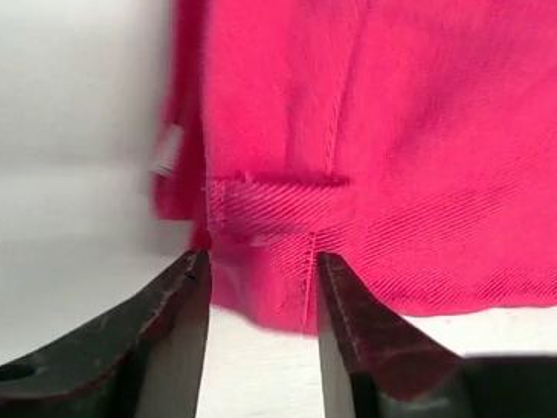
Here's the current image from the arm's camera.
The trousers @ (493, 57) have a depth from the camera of 16.7 cm.
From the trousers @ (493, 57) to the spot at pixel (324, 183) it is 6.1 cm.
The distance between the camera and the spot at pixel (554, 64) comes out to 17.5 cm.
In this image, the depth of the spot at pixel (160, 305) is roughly 10.7 cm.
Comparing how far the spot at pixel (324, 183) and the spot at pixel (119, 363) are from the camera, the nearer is the spot at pixel (119, 363).
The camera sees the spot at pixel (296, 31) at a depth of 14.5 cm.
